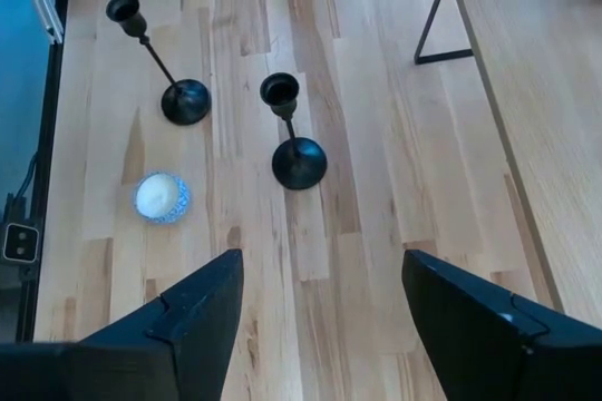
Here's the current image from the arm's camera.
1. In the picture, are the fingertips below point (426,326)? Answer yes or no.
no
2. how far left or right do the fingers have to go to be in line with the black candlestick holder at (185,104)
15.8 cm to the left
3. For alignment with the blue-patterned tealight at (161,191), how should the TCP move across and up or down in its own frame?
17.5 cm to the left / 8.5 cm down
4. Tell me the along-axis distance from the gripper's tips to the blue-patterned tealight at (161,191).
31.8 cm
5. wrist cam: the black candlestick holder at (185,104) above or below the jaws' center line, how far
1.0 cm up
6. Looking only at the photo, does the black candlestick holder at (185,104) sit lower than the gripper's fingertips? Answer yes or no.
no
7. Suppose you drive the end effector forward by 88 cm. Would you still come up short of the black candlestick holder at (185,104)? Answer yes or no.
no
